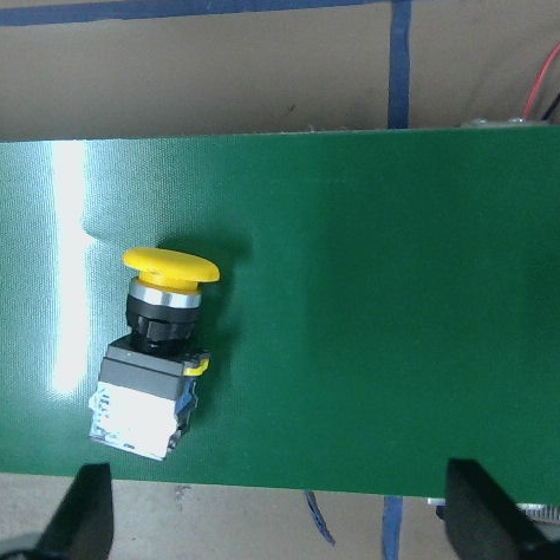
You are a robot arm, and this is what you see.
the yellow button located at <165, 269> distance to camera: 20.9 cm
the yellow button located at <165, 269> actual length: 3.8 cm
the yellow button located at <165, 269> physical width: 1.5 cm
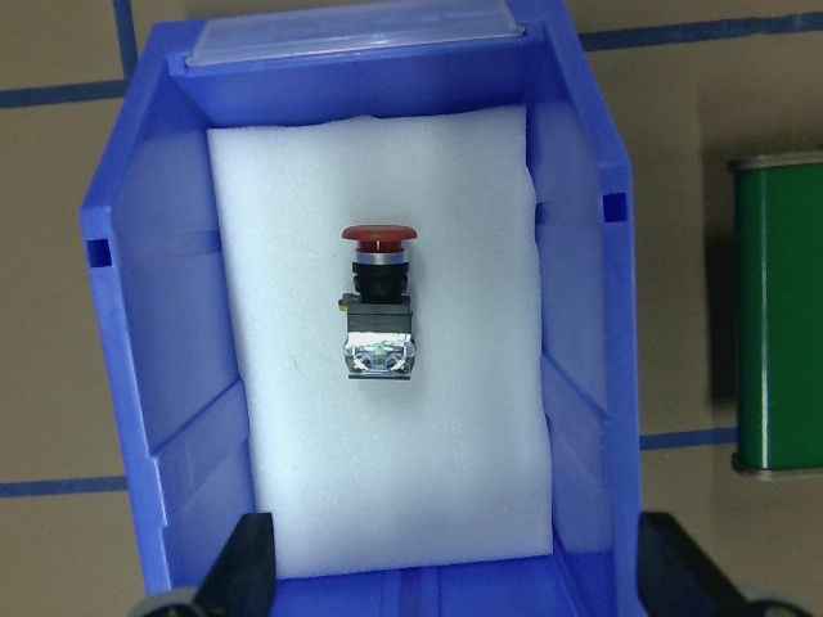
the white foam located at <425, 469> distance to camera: 34.4 cm
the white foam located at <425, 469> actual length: 25.5 cm
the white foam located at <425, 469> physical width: 16.9 cm
